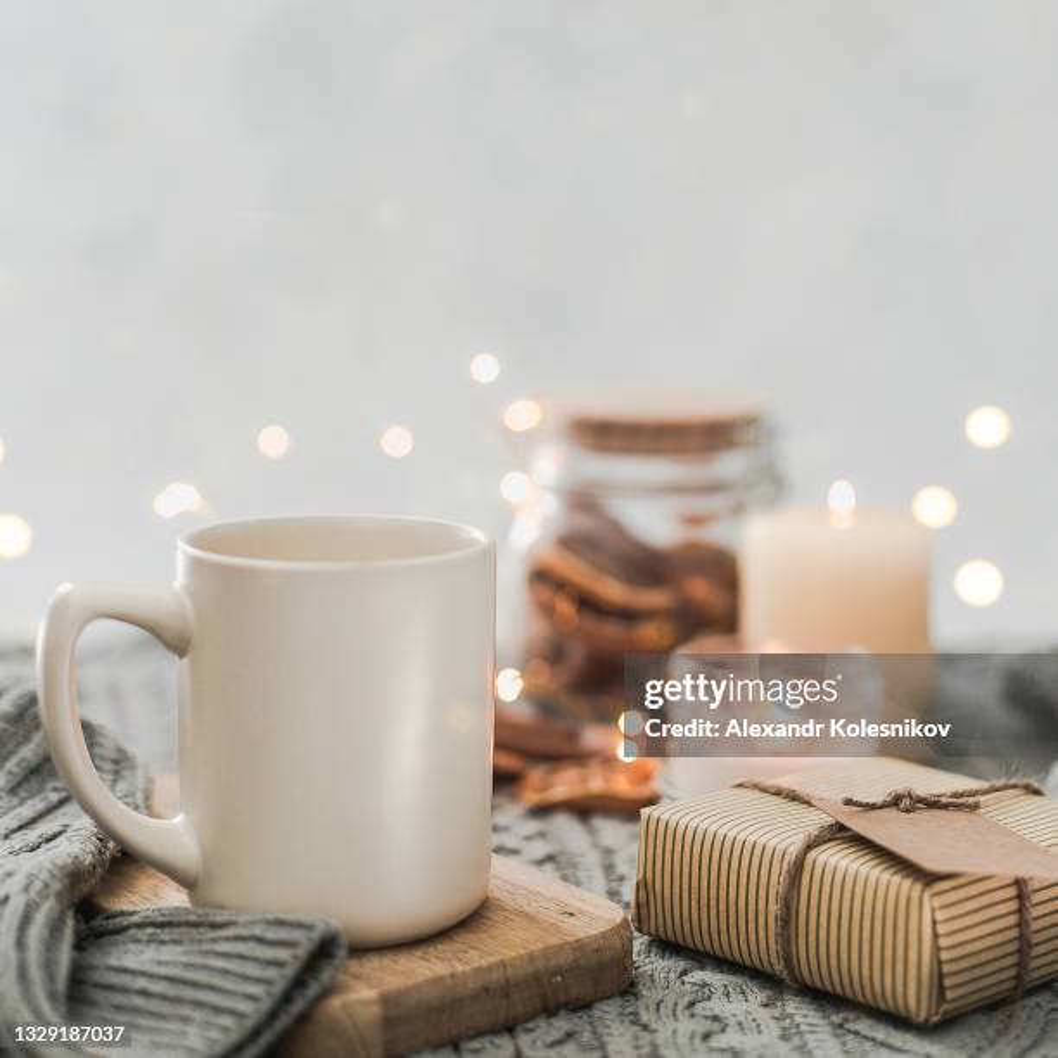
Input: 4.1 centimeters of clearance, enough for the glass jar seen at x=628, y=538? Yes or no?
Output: no
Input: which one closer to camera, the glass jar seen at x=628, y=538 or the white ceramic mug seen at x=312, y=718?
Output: That's the white ceramic mug.
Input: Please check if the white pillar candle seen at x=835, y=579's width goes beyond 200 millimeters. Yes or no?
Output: no
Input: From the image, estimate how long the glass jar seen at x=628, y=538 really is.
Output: Around 13.8 centimeters long.
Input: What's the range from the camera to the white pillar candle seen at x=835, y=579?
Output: Roughly 93.2 centimeters.
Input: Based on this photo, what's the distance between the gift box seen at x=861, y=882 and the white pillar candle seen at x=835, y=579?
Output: Straight line: 31.1 centimeters.
